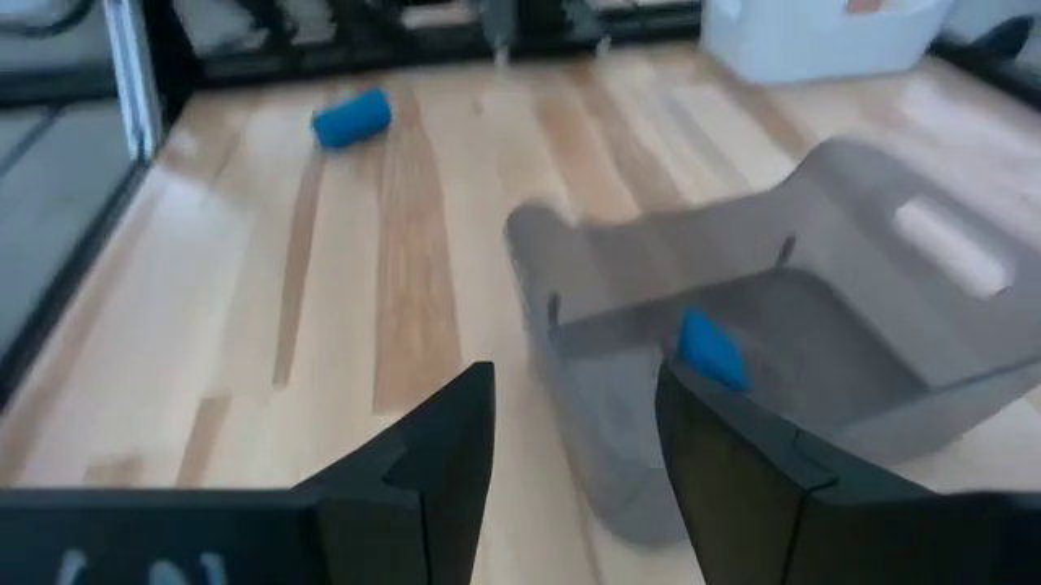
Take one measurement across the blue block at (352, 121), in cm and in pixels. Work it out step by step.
Real size ~ 6.2 cm
Opposite edges: (318, 138), (387, 105)
Size in the image = sqrt((387 - 318)**2 + (138 - 105)**2) = 76 px
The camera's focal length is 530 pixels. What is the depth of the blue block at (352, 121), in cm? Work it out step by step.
Distance from the camera = focal length * real size / size in the image = 530 * 6.2 / 76 = 43.2 cm
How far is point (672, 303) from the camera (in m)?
0.301
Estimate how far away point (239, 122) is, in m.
0.476
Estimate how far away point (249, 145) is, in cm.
44.5
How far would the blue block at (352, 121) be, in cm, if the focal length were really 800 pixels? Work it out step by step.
Distance from the camera = focal length * real size / size in the image = 800 * 6.2 / 76 = 65.3 cm
